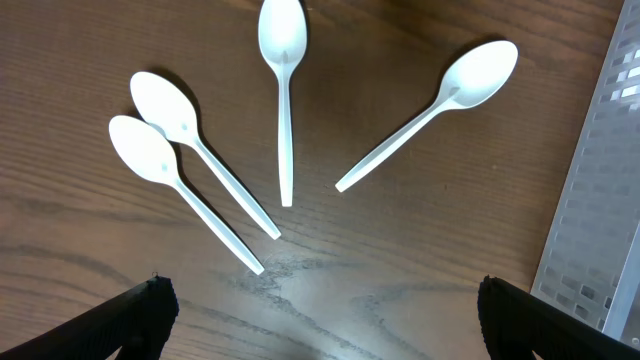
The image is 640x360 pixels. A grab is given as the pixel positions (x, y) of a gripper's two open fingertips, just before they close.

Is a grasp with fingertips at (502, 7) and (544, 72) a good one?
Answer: No

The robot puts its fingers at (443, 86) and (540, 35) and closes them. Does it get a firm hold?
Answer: No

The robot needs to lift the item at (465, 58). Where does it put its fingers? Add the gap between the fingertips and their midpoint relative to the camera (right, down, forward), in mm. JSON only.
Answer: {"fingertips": [[443, 49], [485, 118]], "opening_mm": 62, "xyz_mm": [110, -75, 251]}

